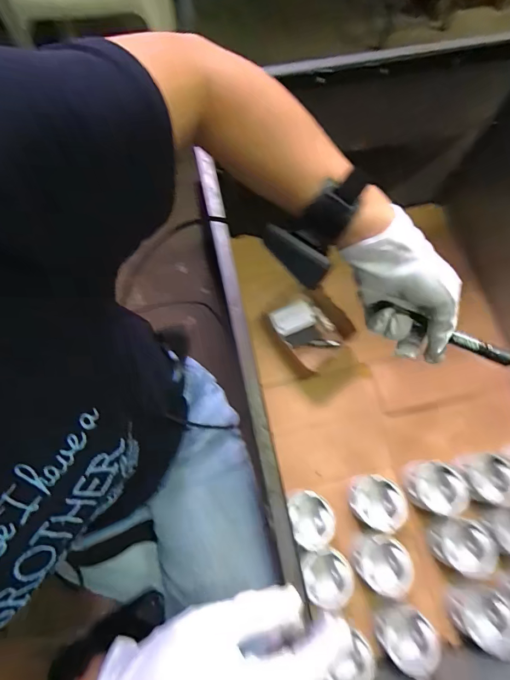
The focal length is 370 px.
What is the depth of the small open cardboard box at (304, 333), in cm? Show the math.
Endpoints: (275, 308), (316, 373)
Real span ≈ 19.5 cm
Apparent span = √((316 − 275)² + (373 − 308)²) = 77 px
Depth = focal length × real span ÷ apparent span = 370 × 19.5 ÷ 77 = 93.7 cm
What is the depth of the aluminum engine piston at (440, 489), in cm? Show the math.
Endpoints: (404, 489), (468, 489)
Real span ≈ 14.6 cm
Apparent span = 468 − 404 = 64 px
Depth = focal length × real span ÷ apparent span = 370 × 14.6 ÷ 64 = 84.4 cm
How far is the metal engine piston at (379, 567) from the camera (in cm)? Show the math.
Endpoints: (383, 535), (383, 597)
Real span ≈ 13.0 cm
Apparent span = 597 − 535 = 62 px
Depth = focal length × real span ÷ apparent span = 370 × 13.0 ÷ 62 = 77.6 cm
